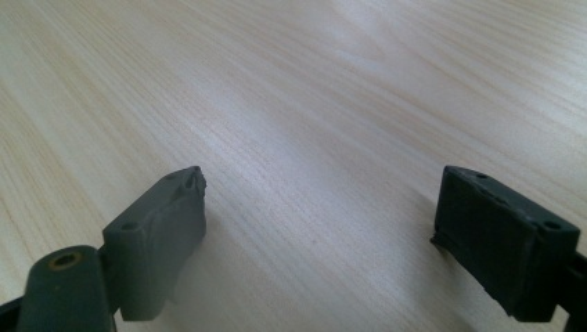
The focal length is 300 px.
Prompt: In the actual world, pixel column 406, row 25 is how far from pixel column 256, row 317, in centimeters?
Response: Just about 15.3 cm.

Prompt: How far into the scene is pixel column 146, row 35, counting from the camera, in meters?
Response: Its depth is about 0.153 m.

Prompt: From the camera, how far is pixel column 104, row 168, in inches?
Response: Approximately 4.6 in.

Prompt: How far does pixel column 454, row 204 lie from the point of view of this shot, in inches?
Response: Its depth is about 3.2 in.

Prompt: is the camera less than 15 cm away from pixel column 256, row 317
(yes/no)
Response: yes

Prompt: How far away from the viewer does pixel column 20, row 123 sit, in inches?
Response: Its depth is about 5.0 in.

